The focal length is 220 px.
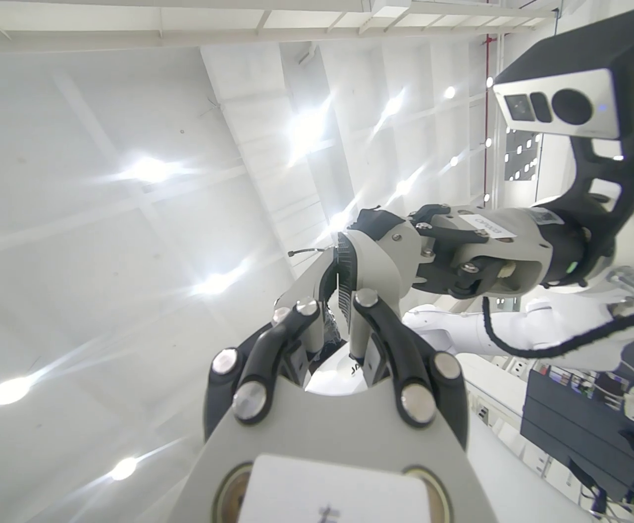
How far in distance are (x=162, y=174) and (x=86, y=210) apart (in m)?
1.03

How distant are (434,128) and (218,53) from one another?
208.09 inches

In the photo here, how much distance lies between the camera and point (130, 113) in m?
3.16

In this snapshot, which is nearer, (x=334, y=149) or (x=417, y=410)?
(x=417, y=410)

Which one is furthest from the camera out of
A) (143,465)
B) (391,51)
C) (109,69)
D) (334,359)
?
(391,51)

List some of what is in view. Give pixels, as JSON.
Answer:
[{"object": "zip tie", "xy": [291, 253]}]

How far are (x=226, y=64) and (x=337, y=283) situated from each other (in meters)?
4.88

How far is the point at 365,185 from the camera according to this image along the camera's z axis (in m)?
5.37

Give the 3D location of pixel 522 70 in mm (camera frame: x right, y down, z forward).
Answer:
(99, -92, 117)

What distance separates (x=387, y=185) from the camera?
5.74 metres

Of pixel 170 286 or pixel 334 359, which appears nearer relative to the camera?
pixel 334 359

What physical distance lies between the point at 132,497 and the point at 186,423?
44.91 inches

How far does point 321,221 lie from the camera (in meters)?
5.05

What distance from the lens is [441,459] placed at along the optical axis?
49 mm

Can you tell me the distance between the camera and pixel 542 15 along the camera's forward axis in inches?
217.23

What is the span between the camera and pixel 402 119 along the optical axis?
5562 mm

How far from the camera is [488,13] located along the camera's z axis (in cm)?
525.3

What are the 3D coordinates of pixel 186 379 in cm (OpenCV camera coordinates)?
(-262.0, 237.9, 388.3)
